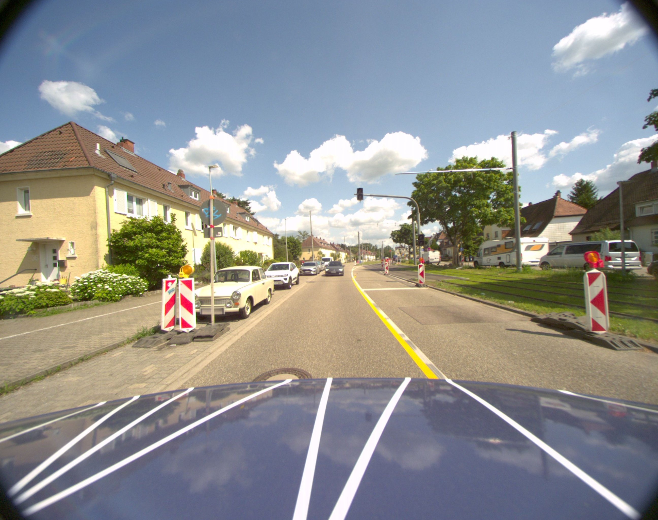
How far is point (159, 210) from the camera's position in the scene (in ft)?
50.3

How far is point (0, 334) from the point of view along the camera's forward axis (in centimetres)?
575

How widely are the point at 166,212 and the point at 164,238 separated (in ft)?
18.0

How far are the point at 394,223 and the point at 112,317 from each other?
37568 mm

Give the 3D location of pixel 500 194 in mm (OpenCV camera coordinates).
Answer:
(19126, -7583, 25958)

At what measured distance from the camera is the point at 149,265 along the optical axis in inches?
457

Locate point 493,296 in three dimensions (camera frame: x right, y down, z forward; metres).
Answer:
(6.64, 1.40, 9.39)

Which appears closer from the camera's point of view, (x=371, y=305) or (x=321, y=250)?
(x=371, y=305)

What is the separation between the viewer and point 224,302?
5836 millimetres

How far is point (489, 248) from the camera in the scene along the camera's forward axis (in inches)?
889

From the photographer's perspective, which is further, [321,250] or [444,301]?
[321,250]

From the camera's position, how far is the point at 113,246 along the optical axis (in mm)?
11666

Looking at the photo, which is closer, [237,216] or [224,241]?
[224,241]

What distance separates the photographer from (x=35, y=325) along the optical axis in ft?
21.6

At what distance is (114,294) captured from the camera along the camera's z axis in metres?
9.14

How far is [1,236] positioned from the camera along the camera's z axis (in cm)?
1178

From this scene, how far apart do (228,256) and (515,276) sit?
2213 centimetres

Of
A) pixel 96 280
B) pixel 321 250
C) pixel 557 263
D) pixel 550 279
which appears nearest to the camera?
pixel 96 280

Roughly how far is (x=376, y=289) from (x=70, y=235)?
15.9 meters

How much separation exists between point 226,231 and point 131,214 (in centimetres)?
962

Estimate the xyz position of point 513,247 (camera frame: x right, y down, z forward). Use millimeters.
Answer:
(15485, -1298, 19517)

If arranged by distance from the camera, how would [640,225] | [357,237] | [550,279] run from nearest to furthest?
[550,279], [640,225], [357,237]

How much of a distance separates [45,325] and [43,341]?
7.74 feet
